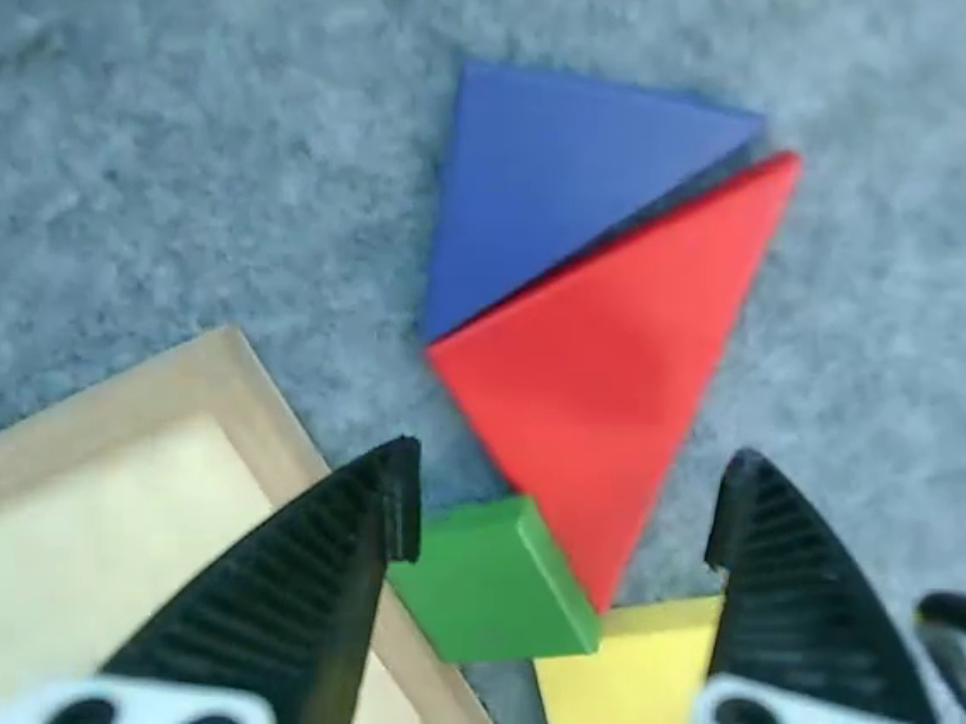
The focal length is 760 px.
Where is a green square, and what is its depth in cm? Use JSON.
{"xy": [492, 582], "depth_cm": 14.5}
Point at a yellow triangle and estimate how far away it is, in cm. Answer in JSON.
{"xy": [627, 665], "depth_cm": 15.7}
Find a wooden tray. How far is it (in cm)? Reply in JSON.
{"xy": [112, 421], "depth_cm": 13.8}
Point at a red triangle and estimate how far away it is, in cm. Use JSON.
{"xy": [621, 353], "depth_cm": 12.9}
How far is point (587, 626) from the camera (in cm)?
14.6
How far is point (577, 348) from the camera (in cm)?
13.0
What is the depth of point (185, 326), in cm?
14.1
